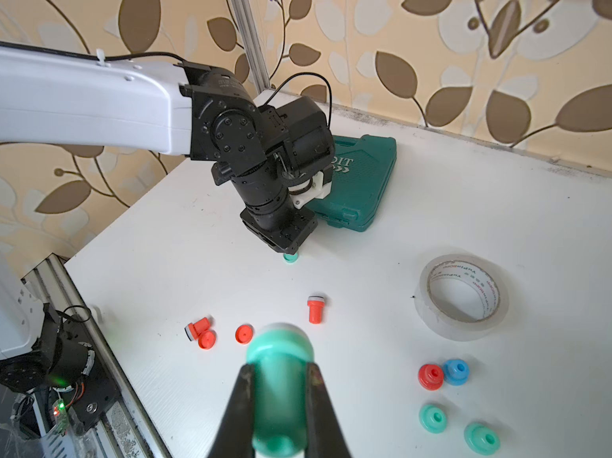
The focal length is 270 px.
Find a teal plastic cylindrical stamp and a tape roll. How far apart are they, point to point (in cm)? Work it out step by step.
Teal plastic cylindrical stamp: at (432, 416), depth ~ 30.2 cm
Tape roll: at (453, 321), depth ~ 32.8 cm
Offset in the image plane ~ 10.2 cm
Depth offset = 32.8 - 30.2 = 2.6 cm
Straight-line distance = sqrt(offset in the image plane**2 + depth offset**2) = sqrt(10.2**2 + 2.6**2) = 10.5 cm
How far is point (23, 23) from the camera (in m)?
0.458
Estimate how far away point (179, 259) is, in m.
0.536
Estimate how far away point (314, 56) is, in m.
0.648
